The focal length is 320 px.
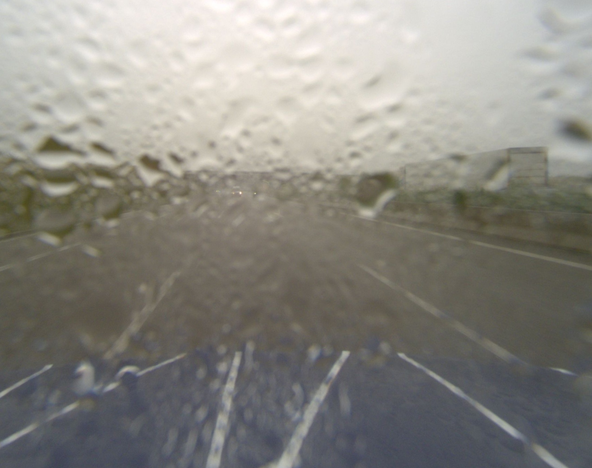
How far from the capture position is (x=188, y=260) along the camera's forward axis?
7414mm

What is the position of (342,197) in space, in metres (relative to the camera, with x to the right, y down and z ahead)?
(3.11, -2.76, 24.31)

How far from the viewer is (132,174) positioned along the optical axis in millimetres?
52514

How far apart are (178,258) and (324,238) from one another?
490 centimetres

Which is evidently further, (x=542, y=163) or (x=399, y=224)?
(x=542, y=163)

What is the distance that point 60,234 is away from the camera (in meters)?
12.1

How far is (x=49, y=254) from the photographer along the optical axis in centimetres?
811

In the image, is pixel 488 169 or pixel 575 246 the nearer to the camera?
pixel 575 246

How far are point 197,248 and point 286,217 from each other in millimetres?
9292

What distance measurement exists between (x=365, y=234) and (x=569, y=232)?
492cm

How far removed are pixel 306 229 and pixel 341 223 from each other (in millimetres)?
2413

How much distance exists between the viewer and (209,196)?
3897 millimetres

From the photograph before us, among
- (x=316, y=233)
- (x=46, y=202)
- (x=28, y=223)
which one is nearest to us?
(x=316, y=233)

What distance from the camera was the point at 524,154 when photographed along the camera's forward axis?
2297cm

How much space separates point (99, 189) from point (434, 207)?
1280 inches

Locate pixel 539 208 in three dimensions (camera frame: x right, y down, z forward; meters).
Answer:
(6.16, -0.74, 9.56)

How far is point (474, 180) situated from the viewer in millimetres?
27549

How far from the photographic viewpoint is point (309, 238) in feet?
35.0

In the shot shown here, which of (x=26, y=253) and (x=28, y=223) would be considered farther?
(x=28, y=223)

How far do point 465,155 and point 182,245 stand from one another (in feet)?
85.7

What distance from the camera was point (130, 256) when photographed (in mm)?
7782

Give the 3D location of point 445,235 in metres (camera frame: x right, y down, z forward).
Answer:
(4.65, -0.05, 11.46)

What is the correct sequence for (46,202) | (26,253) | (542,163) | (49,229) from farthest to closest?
(542,163), (46,202), (49,229), (26,253)
